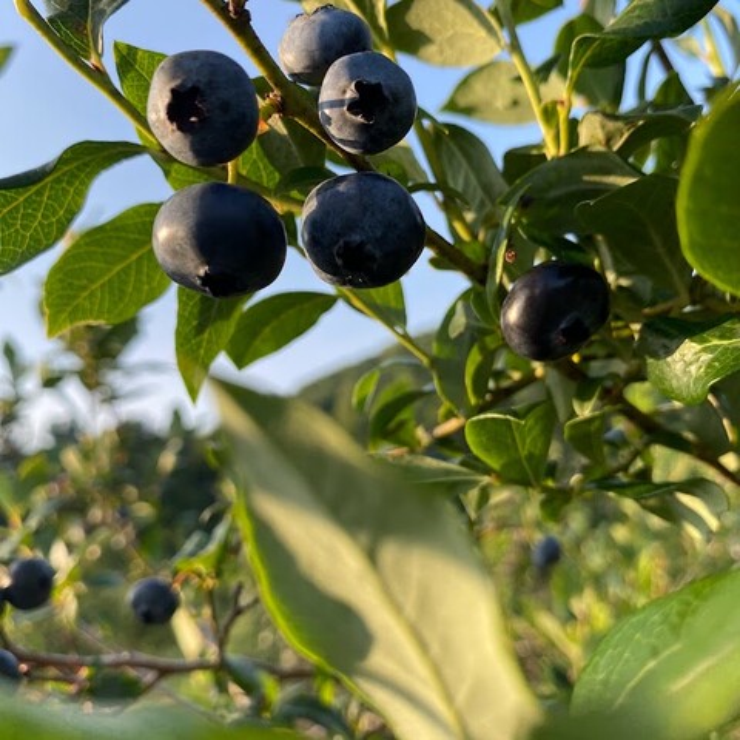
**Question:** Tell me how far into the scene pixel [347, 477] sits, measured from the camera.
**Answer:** about 10.6 centimetres

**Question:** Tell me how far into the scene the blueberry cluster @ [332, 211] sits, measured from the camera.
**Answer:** about 17.2 centimetres

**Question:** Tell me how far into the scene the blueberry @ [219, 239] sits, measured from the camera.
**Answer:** about 17.0 centimetres

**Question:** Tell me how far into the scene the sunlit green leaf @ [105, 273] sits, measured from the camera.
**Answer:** about 20.5 centimetres

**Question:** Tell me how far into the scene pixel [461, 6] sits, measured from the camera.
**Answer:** about 22.3 centimetres

